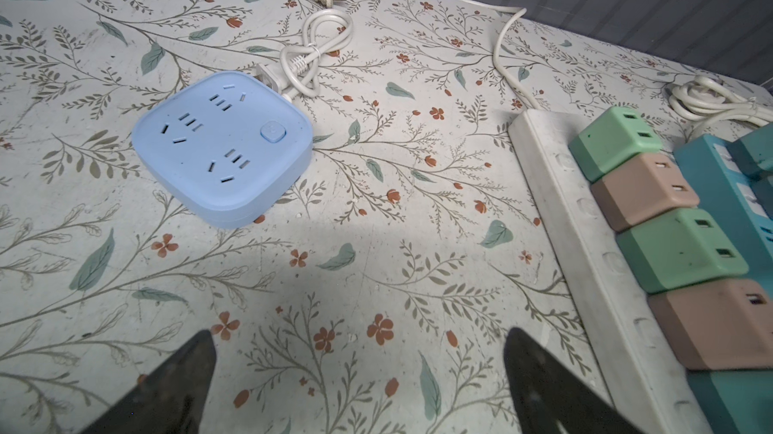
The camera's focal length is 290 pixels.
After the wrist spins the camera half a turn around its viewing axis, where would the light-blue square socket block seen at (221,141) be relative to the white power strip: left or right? right
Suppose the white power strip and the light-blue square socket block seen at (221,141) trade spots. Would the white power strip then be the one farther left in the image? yes
